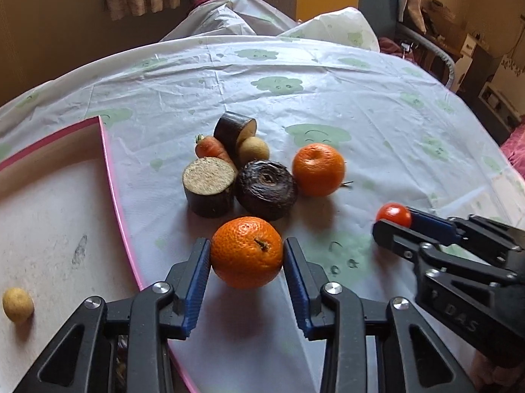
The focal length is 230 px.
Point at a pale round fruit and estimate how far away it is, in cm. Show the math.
Pixel: (253, 150)
Opposite edges: (237, 154), (268, 146)
Size in pixels = sqrt((268 - 237)**2 + (154 - 146)**2) = 32 px
True size ~ 2.4 cm
Distance = focal length * true size / size in pixels = 230 * 2.4 / 32 = 17.2 cm
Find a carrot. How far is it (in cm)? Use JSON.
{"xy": [212, 147], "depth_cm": 17.7}
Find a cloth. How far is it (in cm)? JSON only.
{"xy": [384, 130], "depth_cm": 23.9}
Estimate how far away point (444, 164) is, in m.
0.214
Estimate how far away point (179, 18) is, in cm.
80.8
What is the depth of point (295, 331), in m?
0.115
